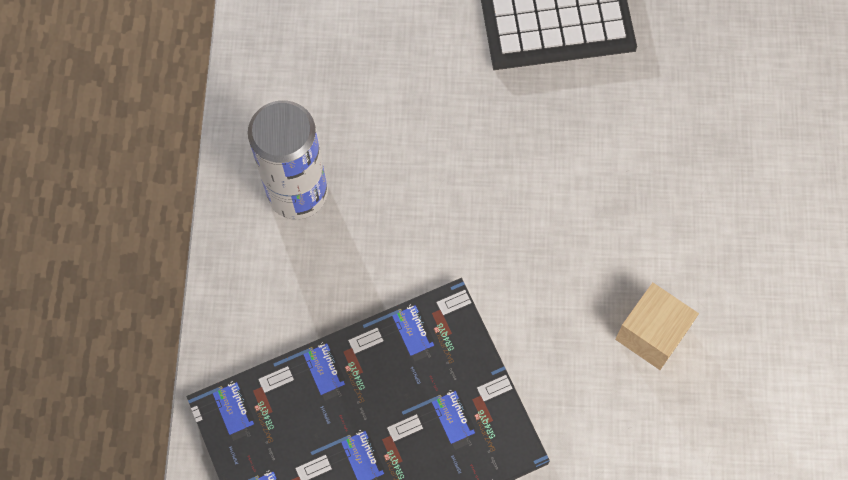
Q: Which is closer: the point at (581, 53), the can at (288, 159)?
A: can at (288, 159)
Q: If I'm looking through this camera, how far away is the block at (656, 326) in cm? Round it. Digits only.
A: 108
Q: Which sits further from the lens, the point at (61, 170) or the point at (386, 472)?
A: point at (61, 170)
Q: What's the distance from my viewpoint to the point at (437, 347) in cm? Round it. Digits only.
A: 110
